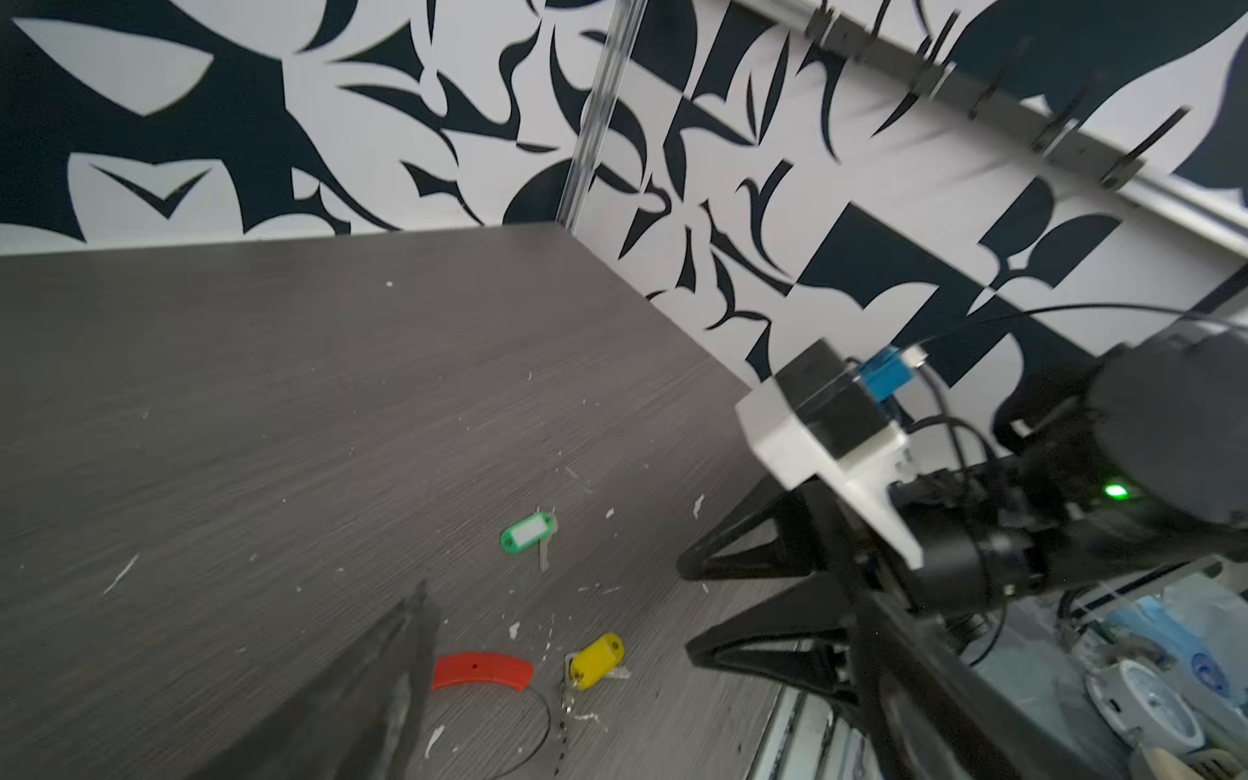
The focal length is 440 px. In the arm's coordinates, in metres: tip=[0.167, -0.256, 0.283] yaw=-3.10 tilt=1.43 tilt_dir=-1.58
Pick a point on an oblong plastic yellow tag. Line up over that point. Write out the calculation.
Oblong plastic yellow tag: pixel (596, 660)
Where the gripper would land: below the image
Error right in the image ≈ 0.074 m
Error up in the image ≈ 0.109 m
Image right, in the arm's axes = (cos(yaw), sin(yaw)) = (cos(-3.10), sin(-3.10)) = (-0.999, -0.042)
Image up, in the arm's axes = (-sin(yaw), cos(yaw)) = (0.042, -0.999)
Move = error right × image right + error up × image up = 0.074 × (-0.999, -0.042) + 0.109 × (0.042, -0.999) = (-0.069, -0.112) m
New position = tip + move = (0.167, -0.256) + (-0.069, -0.112) = (0.098, -0.368) m
Distance to move = √((-0.069)² + (-0.112)²) = 0.132 m
Lined up to begin with (within 0.02 m)? 0.132 ≥ 0.02, so no
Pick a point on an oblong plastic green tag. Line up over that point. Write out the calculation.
Oblong plastic green tag: pixel (527, 533)
Where the gripper would land: below the image
Error right in the image ≈ 0.001 m
Error up in the image ≈ 0.195 m
Image right, in the arm's axes = (cos(yaw), sin(yaw)) = (cos(-3.10), sin(-3.10)) = (-0.999, -0.042)
Image up, in the arm's axes = (-sin(yaw), cos(yaw)) = (0.042, -0.999)
Move = error right × image right + error up × image up = 0.001 × (-0.999, -0.042) + 0.195 × (0.042, -0.999) = (0.007, -0.195) m
New position = tip + move = (0.167, -0.256) + (0.007, -0.195) = (0.174, -0.451) m
Distance to move = √(0.007² + (-0.195)²) = 0.195 m
Lined up to begin with (within 0.02 m)? 0.195 ≥ 0.02, so no
